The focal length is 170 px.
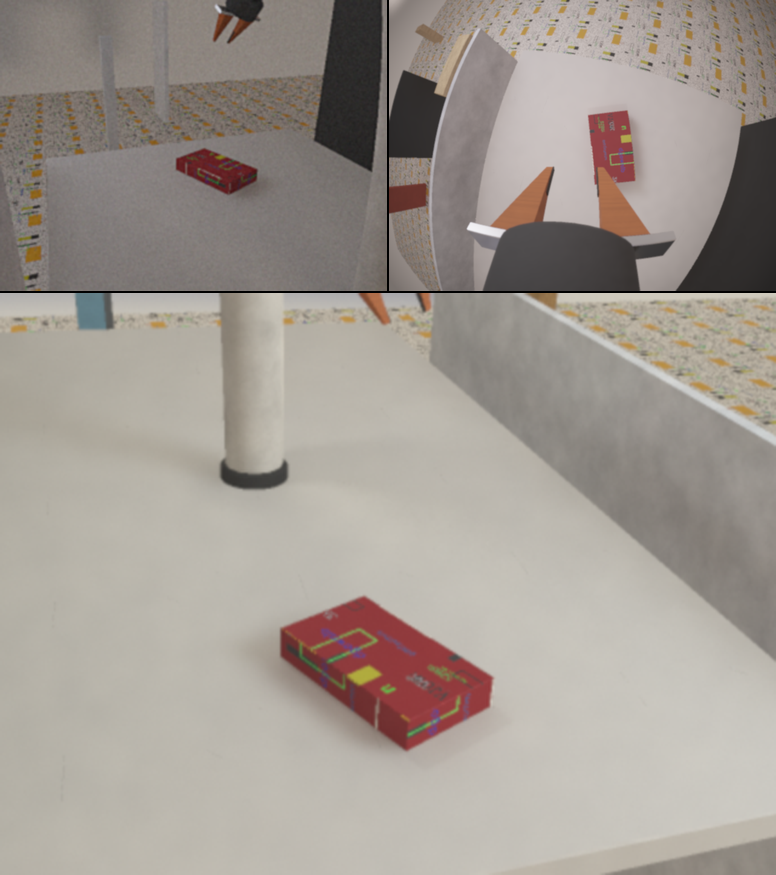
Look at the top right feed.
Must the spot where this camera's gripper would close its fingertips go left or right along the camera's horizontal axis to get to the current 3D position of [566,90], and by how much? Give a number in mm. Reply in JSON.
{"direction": "left", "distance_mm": 42}

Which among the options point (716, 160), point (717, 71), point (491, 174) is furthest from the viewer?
point (717, 71)

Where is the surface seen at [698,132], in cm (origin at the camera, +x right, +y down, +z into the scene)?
(33.1, -3.7, 41.2)

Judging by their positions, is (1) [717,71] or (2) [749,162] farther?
(1) [717,71]

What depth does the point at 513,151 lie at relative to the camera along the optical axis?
51.2 centimetres

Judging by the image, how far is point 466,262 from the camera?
623mm

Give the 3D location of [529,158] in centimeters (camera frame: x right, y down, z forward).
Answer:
(-16.0, 3.7, 50.1)

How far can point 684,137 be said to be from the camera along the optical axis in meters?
0.42

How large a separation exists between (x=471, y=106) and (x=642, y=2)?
182.2 centimetres

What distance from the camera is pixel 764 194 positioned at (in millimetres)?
286

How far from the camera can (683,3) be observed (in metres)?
1.17

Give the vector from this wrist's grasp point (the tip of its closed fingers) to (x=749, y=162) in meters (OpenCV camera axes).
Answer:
(0.603, 0.043, 0.268)

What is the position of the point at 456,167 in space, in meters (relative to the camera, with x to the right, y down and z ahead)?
(-0.477, 0.083, 0.520)

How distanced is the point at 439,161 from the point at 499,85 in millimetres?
388

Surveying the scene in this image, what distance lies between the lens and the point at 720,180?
389 mm

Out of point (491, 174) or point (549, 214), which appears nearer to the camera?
point (549, 214)

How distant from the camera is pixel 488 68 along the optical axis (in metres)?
0.54

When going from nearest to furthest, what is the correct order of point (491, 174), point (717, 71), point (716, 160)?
1. point (716, 160)
2. point (491, 174)
3. point (717, 71)

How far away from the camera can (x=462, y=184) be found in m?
0.57

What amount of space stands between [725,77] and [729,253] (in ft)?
4.80

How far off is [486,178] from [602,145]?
1.371 ft

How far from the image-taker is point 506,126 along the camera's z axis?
0.52m

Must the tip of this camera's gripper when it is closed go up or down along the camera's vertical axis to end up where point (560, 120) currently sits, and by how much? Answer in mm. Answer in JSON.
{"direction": "up", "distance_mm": 89}

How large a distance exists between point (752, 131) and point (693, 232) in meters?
0.43

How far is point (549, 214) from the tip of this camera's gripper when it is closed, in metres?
0.40

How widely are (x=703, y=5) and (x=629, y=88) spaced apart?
1.99m

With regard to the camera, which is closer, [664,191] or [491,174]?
[664,191]
